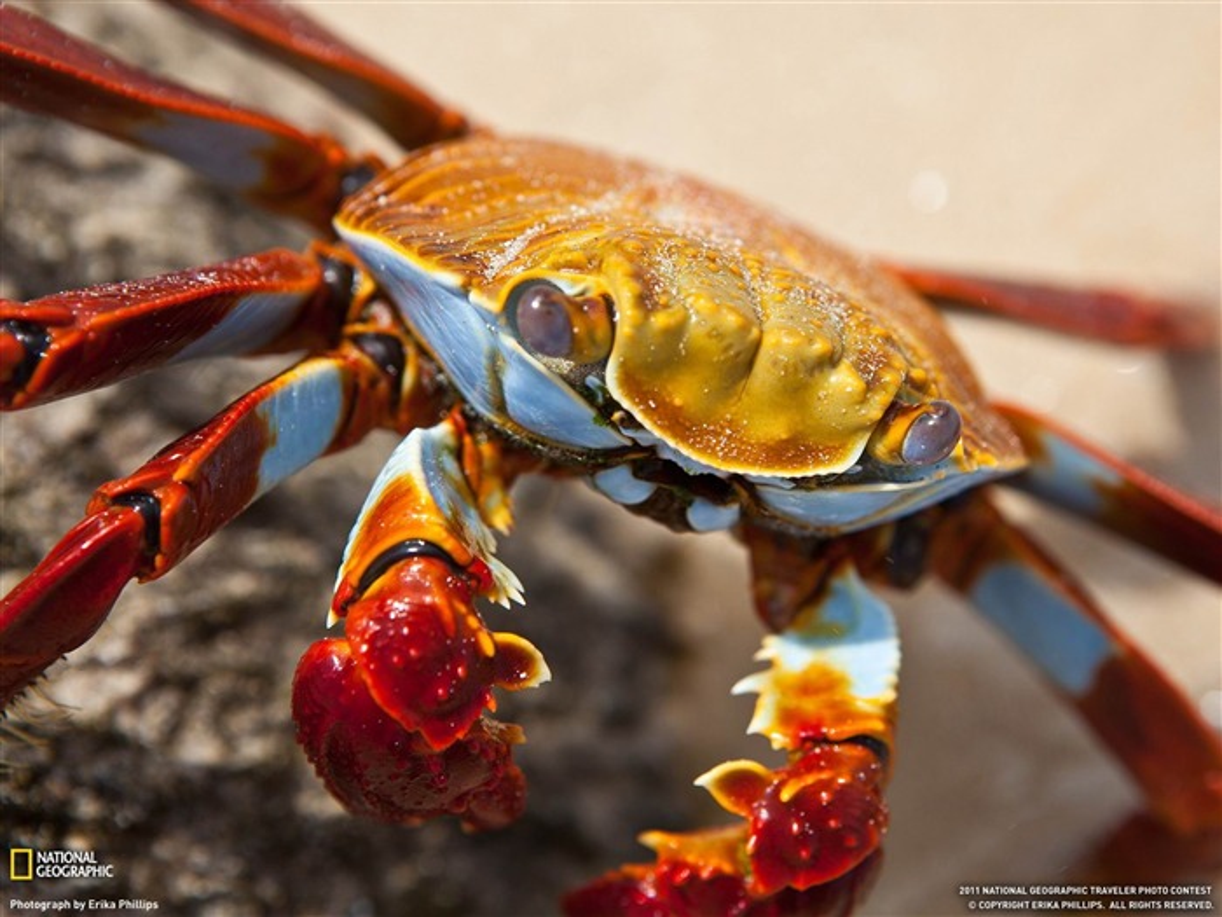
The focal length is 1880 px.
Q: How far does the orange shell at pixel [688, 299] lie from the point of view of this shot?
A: Approximately 0.164 meters.
